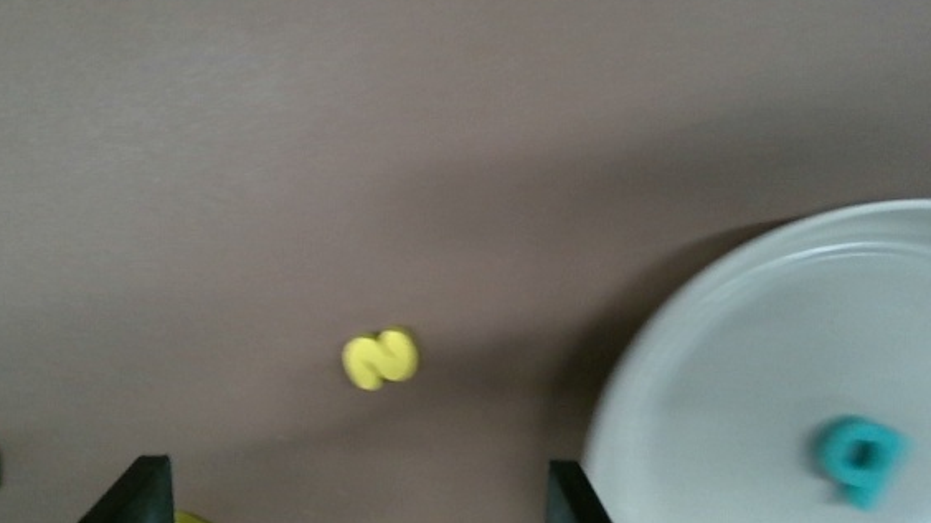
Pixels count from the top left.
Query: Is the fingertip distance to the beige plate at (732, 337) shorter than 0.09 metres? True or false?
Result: False.
